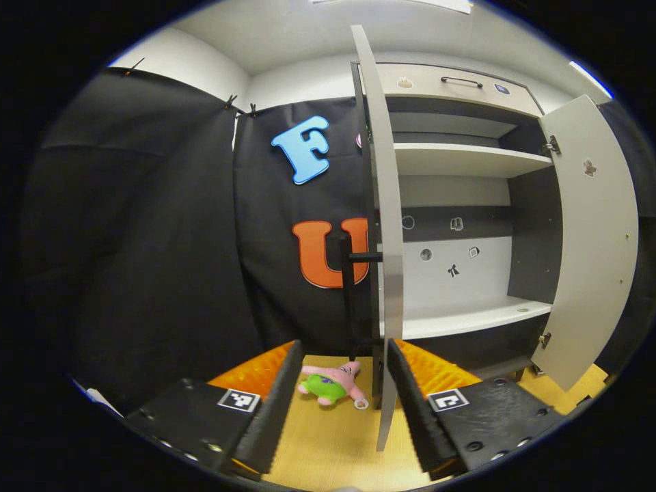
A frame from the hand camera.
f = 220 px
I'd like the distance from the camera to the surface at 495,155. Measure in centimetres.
Somewhere near 31.5 cm.
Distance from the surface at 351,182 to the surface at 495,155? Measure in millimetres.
approx 531 mm
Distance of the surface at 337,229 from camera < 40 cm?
No.
